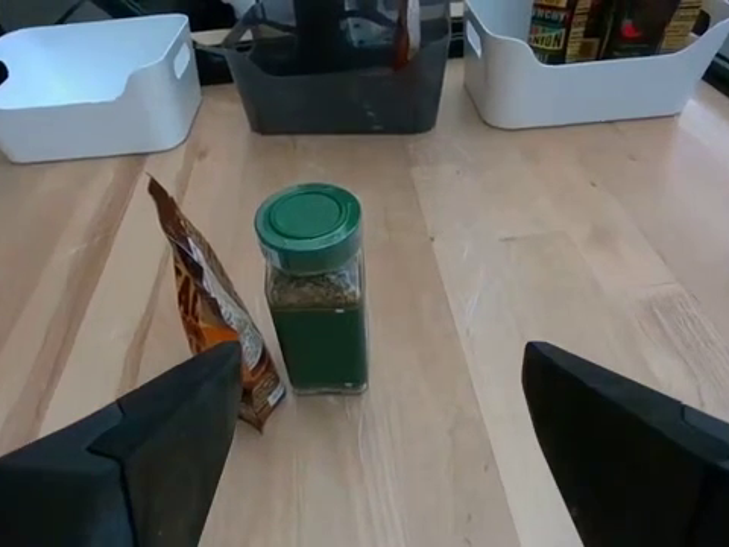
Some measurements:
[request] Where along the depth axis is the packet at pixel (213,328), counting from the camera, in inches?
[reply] 7.7 inches, roughly.
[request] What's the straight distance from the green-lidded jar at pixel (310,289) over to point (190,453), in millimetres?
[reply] About 131 millimetres apart.
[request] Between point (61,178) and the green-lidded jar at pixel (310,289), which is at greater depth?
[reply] Point (61,178) lies farther out.
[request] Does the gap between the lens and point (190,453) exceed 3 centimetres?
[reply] yes
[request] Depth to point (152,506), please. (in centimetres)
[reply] It's roughly 6.6 centimetres from the lens.
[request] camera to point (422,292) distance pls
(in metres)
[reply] 0.315 metres or so.
